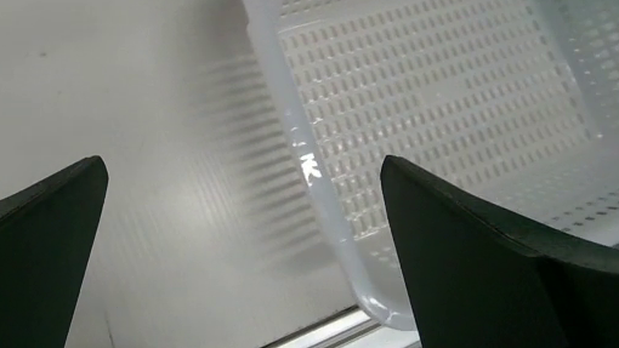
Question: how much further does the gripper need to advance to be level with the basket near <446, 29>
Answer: Close to 0.25 m.

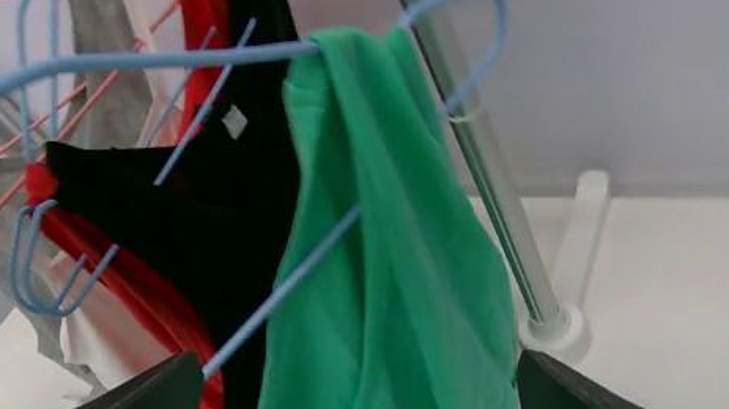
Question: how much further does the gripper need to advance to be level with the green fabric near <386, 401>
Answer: Close to 0.05 m.

